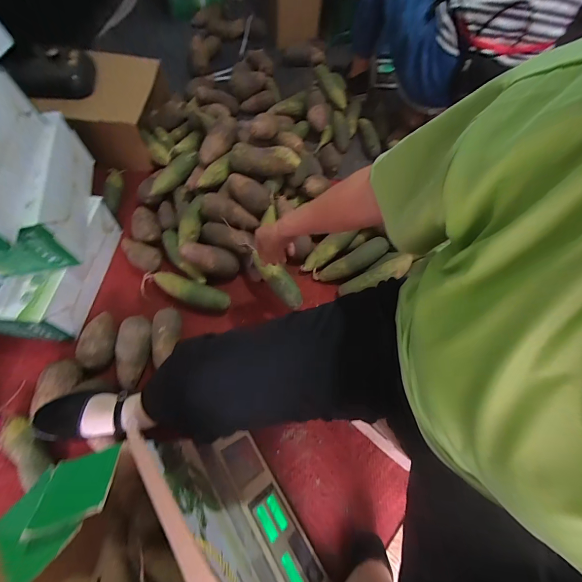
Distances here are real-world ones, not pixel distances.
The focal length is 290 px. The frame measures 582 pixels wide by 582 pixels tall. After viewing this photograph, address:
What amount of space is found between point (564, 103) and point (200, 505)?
53.7 centimetres

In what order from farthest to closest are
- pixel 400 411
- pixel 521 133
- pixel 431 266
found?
pixel 400 411
pixel 431 266
pixel 521 133

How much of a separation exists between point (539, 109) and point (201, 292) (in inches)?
27.03

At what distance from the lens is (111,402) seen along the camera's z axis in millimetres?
571

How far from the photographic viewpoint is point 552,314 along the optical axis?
170 millimetres

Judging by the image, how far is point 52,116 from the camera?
682mm

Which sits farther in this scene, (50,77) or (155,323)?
(50,77)

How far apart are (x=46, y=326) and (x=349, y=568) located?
78.1 cm

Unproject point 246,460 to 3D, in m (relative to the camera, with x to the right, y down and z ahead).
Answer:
(-0.091, 0.345, 0.590)

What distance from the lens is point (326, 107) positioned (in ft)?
3.595

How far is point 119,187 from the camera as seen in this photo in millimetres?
899

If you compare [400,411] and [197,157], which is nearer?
[400,411]

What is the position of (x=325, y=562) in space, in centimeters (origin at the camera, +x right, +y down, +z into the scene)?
(6.5, 50.5, 54.0)

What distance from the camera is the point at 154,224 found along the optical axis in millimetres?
821

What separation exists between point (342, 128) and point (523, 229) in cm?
108.5

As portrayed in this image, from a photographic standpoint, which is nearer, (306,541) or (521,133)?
(521,133)

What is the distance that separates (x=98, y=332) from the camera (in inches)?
26.65

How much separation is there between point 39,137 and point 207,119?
47.0 centimetres

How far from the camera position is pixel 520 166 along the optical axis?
176 millimetres

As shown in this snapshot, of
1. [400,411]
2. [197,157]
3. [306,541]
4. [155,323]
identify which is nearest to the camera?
[400,411]

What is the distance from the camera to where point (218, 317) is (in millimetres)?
755

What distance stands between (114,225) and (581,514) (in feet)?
3.303

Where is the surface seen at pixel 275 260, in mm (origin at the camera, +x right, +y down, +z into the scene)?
(-34, -66, 622)
